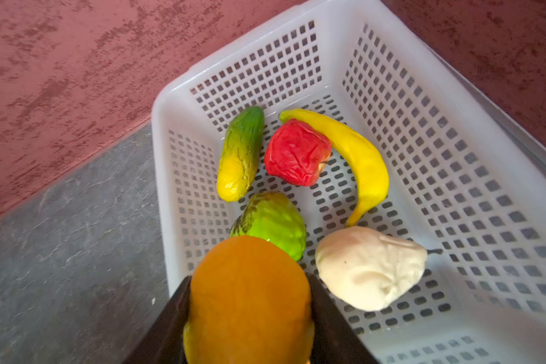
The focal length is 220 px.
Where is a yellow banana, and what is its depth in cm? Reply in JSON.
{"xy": [361, 154], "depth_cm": 23.2}
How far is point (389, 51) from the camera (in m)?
0.198
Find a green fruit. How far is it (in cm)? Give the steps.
Pixel: (271, 220)
Edges: (244, 210), (305, 233)
Apparent size = sqrt((305 - 244)^2 + (233 - 210)^2) = 65 px
Actual size: about 6.3 cm
Distance = focal length * actual size / apparent size = 220 * 6.3 / 65 = 21.3 cm
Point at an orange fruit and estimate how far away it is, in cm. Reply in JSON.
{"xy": [250, 323], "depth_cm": 6.8}
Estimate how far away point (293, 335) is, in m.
0.069
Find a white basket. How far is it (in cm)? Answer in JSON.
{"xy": [335, 59], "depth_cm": 27.0}
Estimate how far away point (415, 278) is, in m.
0.179
